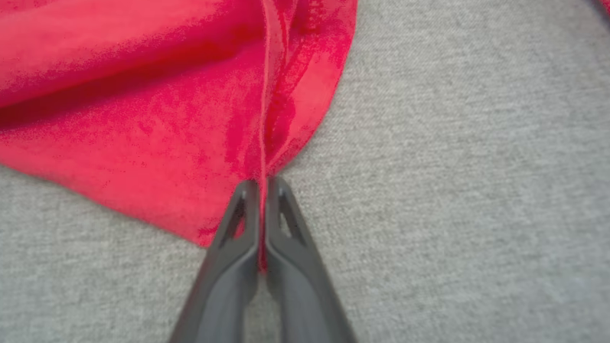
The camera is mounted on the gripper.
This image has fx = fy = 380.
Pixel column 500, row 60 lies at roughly 13.7 centimeters from the camera.
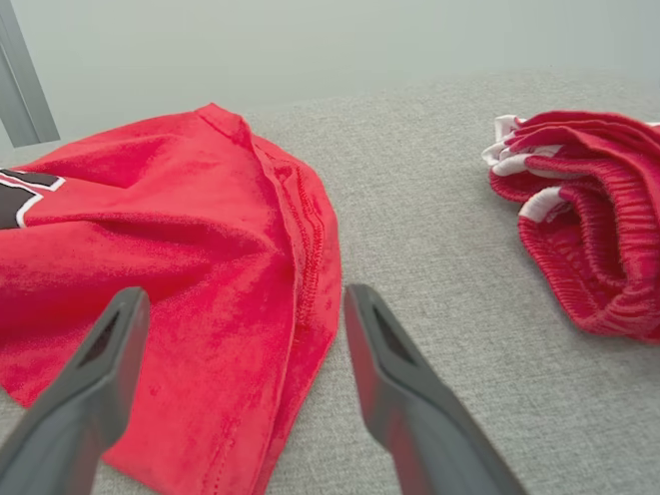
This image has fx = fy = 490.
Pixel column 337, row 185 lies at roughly 29.8 centimeters from the camera.
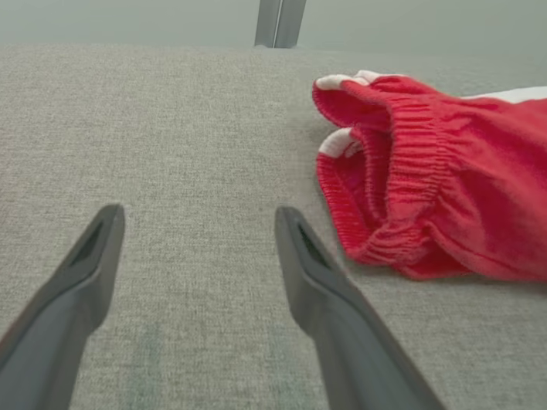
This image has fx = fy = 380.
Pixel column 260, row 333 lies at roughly 14.8 centimeters from the camera.
